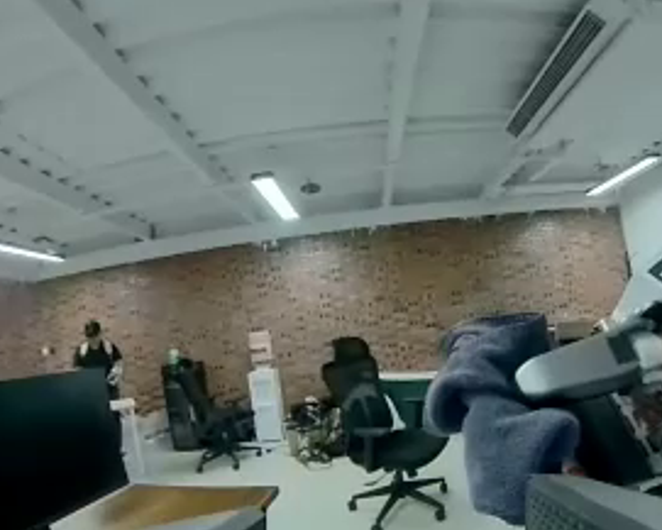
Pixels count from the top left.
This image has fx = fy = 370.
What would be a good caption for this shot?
A tilted view of a brick-walled workspace under bright ceiling lights.

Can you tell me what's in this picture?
It shows an office-like room with a brick wall, black swivel chairs, a person standing at the left and a fuzzy blue-grey cloth near robotic equipment on the right.

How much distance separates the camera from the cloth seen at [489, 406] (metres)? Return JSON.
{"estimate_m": 0.18}

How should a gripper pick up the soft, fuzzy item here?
Pinch a raised fold gently

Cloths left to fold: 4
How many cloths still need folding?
4 cloths

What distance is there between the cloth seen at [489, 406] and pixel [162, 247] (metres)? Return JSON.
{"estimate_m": 5.50}

